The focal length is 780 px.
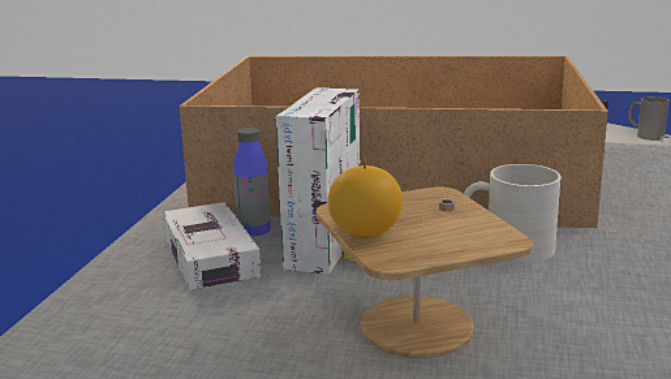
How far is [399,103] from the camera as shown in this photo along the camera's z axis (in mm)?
1489

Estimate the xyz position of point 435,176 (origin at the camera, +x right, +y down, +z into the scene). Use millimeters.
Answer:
(143, -19, 1115)

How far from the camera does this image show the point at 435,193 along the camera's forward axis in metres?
0.90

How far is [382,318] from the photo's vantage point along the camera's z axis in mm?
865

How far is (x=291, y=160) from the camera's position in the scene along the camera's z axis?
37.26 inches

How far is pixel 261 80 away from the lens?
1512 millimetres

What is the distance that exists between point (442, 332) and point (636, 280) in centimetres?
28.2

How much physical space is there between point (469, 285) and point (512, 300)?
5.8 centimetres

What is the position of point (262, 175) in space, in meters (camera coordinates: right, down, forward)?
(-0.102, -0.020, 1.081)

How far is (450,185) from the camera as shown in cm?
111.6

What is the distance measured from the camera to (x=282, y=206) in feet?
3.19

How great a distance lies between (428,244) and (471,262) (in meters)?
0.05

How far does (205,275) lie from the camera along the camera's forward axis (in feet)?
3.13

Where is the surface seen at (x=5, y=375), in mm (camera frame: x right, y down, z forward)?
(-335, 189, 785)

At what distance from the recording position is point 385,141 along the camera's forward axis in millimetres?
1107

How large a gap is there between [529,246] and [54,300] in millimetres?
562

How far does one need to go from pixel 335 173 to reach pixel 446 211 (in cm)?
18.2

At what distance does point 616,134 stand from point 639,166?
904mm
